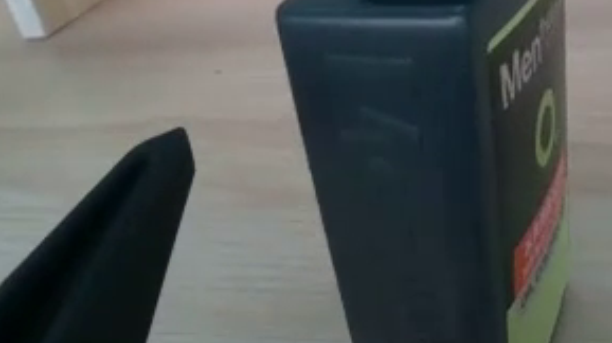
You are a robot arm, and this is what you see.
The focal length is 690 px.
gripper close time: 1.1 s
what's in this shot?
A dark bottle with a black, green and red label stands on a pale wood-look surface, with a black gripper finger at the left and part of a light-coloured object at the top left.
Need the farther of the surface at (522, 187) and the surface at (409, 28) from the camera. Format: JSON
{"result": "surface at (522, 187)"}
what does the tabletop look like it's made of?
Light wood or wood-look laminate
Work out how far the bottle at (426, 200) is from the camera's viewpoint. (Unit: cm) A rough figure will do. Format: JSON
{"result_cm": 11}
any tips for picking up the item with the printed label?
Grip it across its flat sides and keep it upright in case there's liquid inside.
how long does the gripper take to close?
The gripper takes 1.1 s to close.
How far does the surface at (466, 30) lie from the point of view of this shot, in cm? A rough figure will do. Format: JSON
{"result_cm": 10}
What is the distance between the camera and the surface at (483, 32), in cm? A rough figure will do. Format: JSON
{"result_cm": 10}
